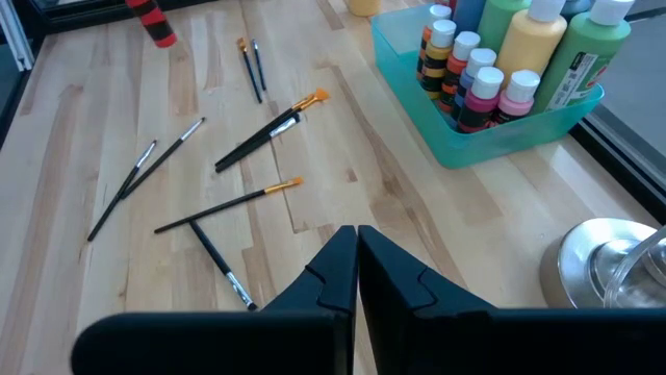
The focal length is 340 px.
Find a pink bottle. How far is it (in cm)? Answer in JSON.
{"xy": [482, 98], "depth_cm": 34.7}
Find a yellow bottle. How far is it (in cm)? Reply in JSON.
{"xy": [537, 26], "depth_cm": 31.6}
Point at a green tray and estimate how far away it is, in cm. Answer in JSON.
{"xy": [459, 149], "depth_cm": 35.9}
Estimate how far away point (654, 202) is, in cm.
34.5
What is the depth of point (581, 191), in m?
0.368
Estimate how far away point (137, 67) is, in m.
0.558
